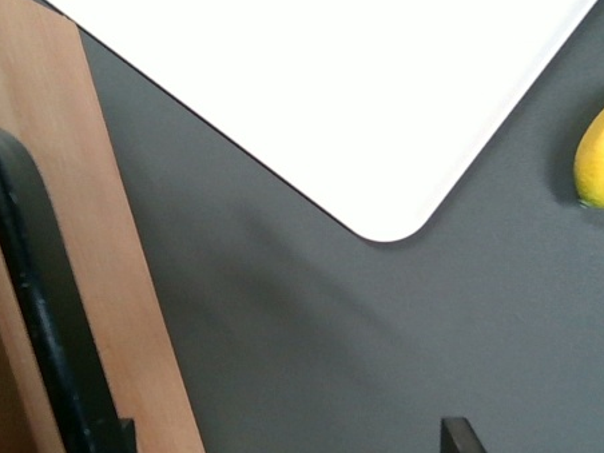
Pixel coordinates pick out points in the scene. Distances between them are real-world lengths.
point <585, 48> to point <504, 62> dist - 5.1 cm
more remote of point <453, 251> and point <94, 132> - point <453, 251>
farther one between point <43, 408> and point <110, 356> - point <110, 356>
